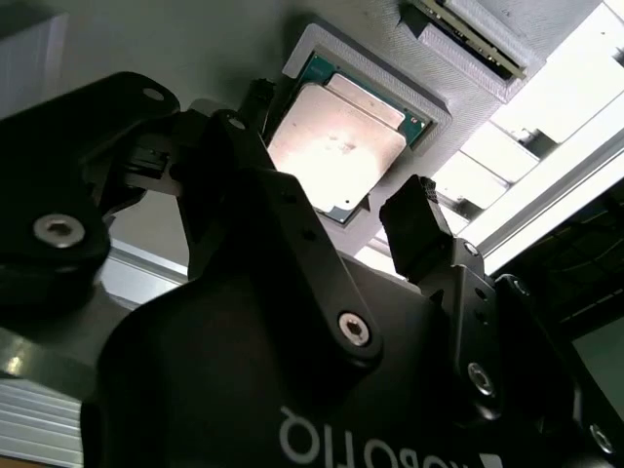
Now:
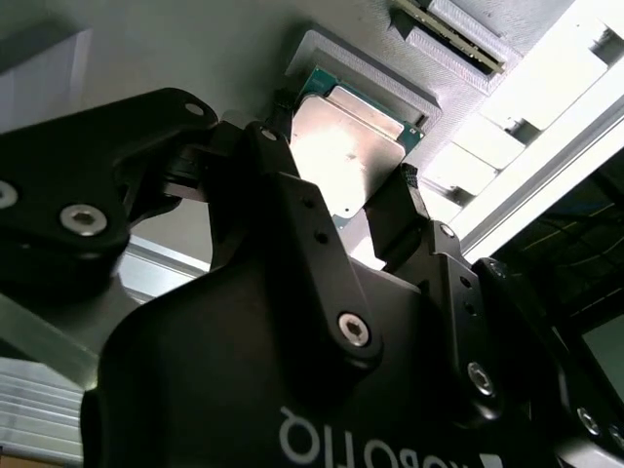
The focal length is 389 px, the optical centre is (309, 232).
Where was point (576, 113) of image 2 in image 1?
[595, 124]
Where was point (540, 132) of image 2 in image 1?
[557, 145]
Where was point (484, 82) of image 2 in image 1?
[501, 88]
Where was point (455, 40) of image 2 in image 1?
[474, 40]
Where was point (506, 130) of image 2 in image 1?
[519, 141]
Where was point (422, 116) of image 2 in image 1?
[430, 122]
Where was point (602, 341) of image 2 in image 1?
[592, 348]
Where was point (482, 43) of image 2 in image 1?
[502, 44]
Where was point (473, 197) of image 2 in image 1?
[481, 211]
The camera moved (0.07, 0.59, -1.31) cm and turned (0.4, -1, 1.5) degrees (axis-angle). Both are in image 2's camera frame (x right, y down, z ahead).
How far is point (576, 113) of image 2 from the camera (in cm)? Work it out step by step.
Same point in image 1: (595, 124)
Lens distortion: small
With the camera's turn undone = (595, 124) rotated by (-0.4, 1, -1.5) degrees = (602, 118)
Parallax in x = 602 - 576 = 26 px
Pixels from centre = 602 - 309 = 293 px
Depth = (focal length * move right - pixels from centre * move ahead) / parallax = (389 * 0.07 - 293 * (-1.31)) / 26 = (27.23 - (-383.83)) / 26 = 411.06 / 26 = 15.8 cm
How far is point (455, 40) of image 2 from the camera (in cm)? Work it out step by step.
Same point in image 1: (474, 40)
Lens distortion: small
With the camera's turn undone = (474, 40) rotated by (-0.4, 1, -1.5) degrees = (476, 38)
Parallax in x = 476 - 455 = 21 px
Pixels from centre = 476 - 309 = 167 px
Depth = (focal length * move right - pixels from centre * move ahead) / parallax = (389 * 0.07 - 167 * (-1.31)) / 21 = (27.23 - (-218.77)) / 21 = 246 / 21 = 11.7 cm
